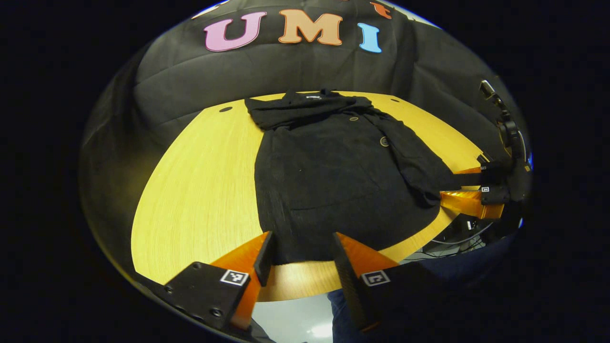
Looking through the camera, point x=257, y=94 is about 0.595 m away.
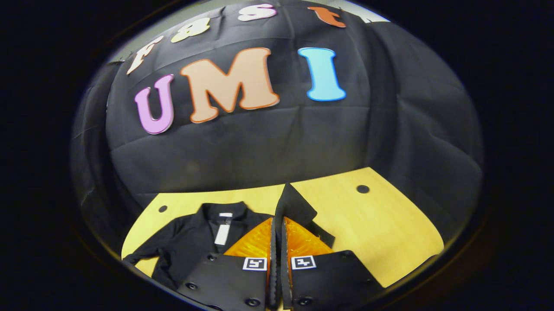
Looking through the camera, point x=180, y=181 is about 0.595 m away.
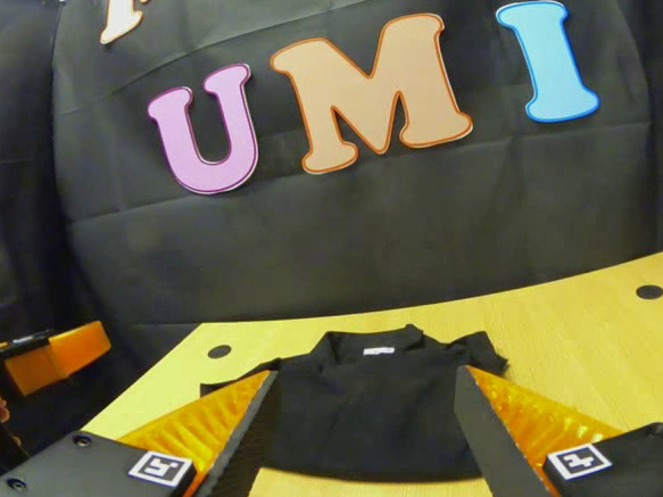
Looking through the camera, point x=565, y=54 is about 0.546 m away.
